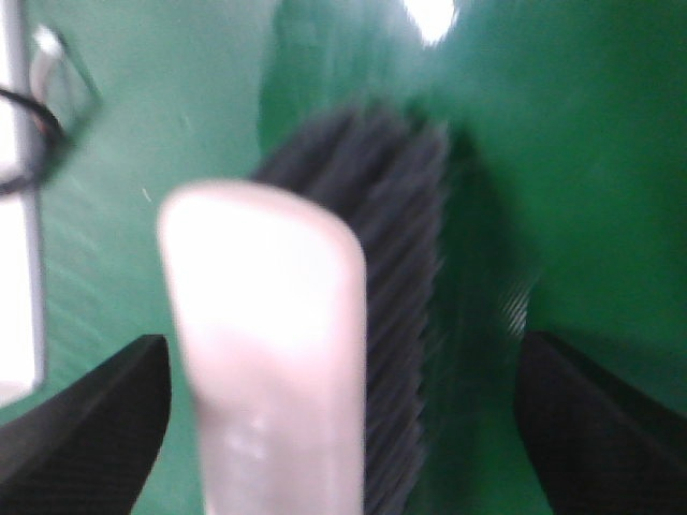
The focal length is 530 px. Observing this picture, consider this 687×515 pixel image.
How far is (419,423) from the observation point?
0.516 feet

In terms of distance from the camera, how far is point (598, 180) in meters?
0.12

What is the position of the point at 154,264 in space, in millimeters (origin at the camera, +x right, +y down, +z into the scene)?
(-63, 8, 178)

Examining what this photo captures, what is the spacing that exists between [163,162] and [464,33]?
94 millimetres

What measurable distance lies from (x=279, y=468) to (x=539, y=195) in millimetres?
81

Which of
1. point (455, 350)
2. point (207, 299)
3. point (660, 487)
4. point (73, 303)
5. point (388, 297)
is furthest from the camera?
point (73, 303)

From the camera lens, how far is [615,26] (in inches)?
4.07

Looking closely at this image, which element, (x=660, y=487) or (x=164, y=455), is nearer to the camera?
(x=660, y=487)

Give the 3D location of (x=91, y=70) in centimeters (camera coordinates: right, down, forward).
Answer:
(-7.4, -5.0, 15.7)

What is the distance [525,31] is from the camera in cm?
10.9

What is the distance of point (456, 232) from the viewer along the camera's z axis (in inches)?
5.21

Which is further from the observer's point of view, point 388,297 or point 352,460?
point 388,297

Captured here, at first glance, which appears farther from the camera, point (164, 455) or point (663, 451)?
point (164, 455)

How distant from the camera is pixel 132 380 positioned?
0.10m

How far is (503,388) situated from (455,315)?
0.03 metres

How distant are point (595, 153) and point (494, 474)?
3.84 inches

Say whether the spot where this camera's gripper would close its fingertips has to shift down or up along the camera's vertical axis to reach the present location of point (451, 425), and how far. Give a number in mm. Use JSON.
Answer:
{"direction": "down", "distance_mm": 24}

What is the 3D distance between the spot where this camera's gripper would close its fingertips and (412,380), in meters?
0.03

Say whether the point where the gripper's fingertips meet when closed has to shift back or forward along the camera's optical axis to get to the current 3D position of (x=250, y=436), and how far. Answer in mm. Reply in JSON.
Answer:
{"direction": "back", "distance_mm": 21}

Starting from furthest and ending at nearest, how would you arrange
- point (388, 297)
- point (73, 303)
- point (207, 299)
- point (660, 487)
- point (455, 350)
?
point (73, 303)
point (455, 350)
point (388, 297)
point (207, 299)
point (660, 487)

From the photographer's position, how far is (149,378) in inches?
4.19

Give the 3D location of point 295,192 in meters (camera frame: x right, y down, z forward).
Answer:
(-0.009, -0.010, 0.106)

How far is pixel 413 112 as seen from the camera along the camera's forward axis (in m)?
0.12

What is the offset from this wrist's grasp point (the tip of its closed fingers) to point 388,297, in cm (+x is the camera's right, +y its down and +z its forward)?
(1.0, -1.7, 0.2)

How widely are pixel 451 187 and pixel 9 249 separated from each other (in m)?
0.17

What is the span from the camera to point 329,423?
94 millimetres

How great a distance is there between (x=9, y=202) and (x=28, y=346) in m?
0.07
